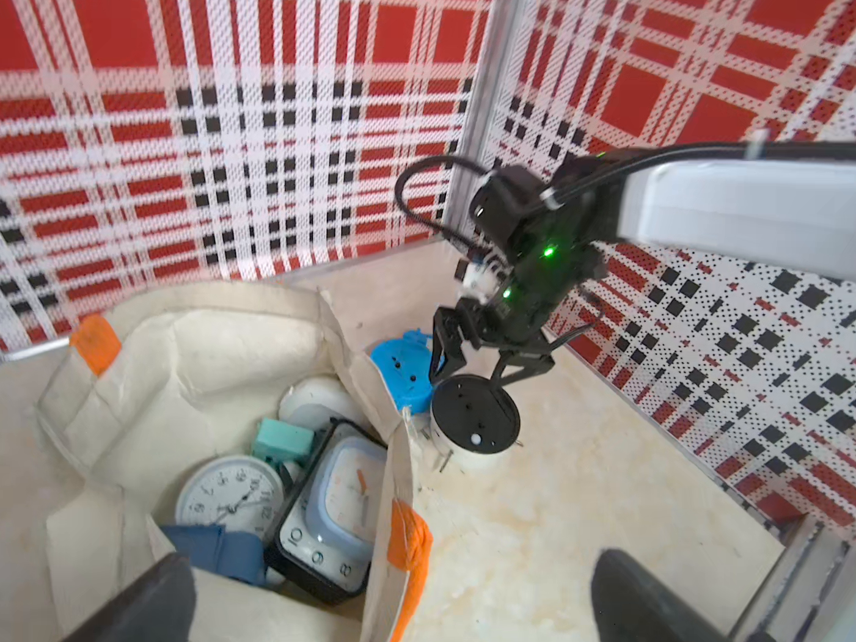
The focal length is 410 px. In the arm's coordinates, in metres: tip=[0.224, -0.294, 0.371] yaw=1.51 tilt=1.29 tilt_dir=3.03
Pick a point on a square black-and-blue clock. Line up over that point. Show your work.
Square black-and-blue clock: pixel (339, 518)
Going straight down, the gripper lands: below the picture
Offset right in the picture ≈ -0.007 m
Offset up in the picture ≈ 0.126 m
Picture right, in the arm's axes = (cos(yaw), sin(yaw)) = (cos(1.51), sin(1.51)) = (0.061, 0.998)
Picture up, in the arm's axes = (-sin(yaw), cos(yaw)) = (-0.998, 0.061)
Move = offset right × picture right + offset up × picture up = -0.007 × (0.061, 0.998) + 0.126 × (-0.998, 0.061) = (-0.126, 0.001) m
Goal = tip + move = (0.224, -0.294) + (-0.126, 0.001) = (0.098, -0.293) m
Length of the move = √((-0.126)² + 0.001²) = 0.126 m
Lined up to begin with (within 0.02 m)? 0.126 ≥ 0.02, so no
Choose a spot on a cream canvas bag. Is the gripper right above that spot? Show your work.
Cream canvas bag: pixel (204, 361)
Going straight down, the gripper lands: below the picture
Offset right in the picture ≈ -0.156 m
Offset up in the picture ≈ 0.256 m
Picture right, in the arm's axes = (cos(yaw), sin(yaw)) = (cos(1.51), sin(1.51)) = (0.061, 0.998)
Picture up, in the arm's axes = (-sin(yaw), cos(yaw)) = (-0.998, 0.061)
Move = offset right × picture right + offset up × picture up = -0.156 × (0.061, 0.998) + 0.256 × (-0.998, 0.061) = (-0.265, -0.140) m
Goal = tip + move = (0.224, -0.294) + (-0.265, -0.140) = (-0.041, -0.434) m
Length of the move = √((-0.265)² + (-0.140)²) = 0.300 m
Lined up (within 0.02 m)? 0.300 ≥ 0.02, so no
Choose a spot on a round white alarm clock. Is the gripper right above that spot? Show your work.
Round white alarm clock: pixel (229, 496)
Going straight down, the gripper lands: below the picture
Offset right in the picture ≈ -0.117 m
Offset up in the picture ≈ 0.169 m
Picture right, in the arm's axes = (cos(yaw), sin(yaw)) = (cos(1.51), sin(1.51)) = (0.061, 0.998)
Picture up, in the arm's axes = (-sin(yaw), cos(yaw)) = (-0.998, 0.061)
Move = offset right × picture right + offset up × picture up = -0.117 × (0.061, 0.998) + 0.169 × (-0.998, 0.061) = (-0.176, -0.106) m
Goal = tip + move = (0.224, -0.294) + (-0.176, -0.106) = (0.048, -0.400) m
Length of the move = √((-0.176)² + (-0.106)²) = 0.205 m
Lined up (within 0.02 m)? 0.205 ≥ 0.02, so no
